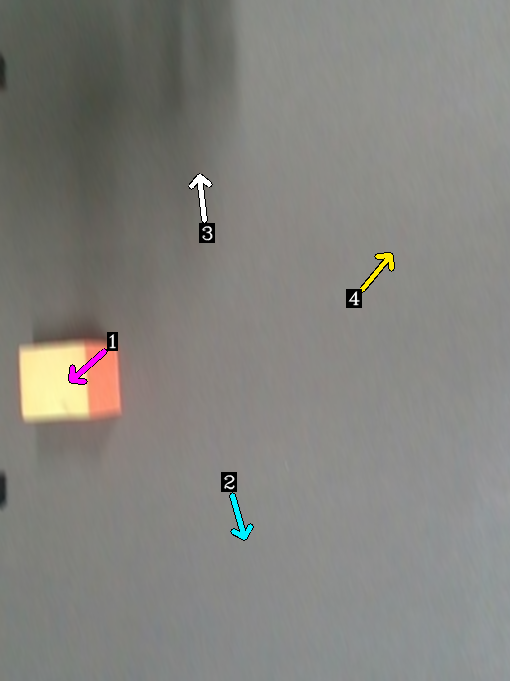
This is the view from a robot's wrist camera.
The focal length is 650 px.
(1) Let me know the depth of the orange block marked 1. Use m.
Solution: Roughly 0.529 m from the viewpoint.
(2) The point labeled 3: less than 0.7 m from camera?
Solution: yes
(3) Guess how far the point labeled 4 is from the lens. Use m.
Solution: Somewhere near 0.531 m.
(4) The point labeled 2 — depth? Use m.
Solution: 0.551 m, roughly.
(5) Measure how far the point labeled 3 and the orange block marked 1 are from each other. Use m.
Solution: approx 0.211 m
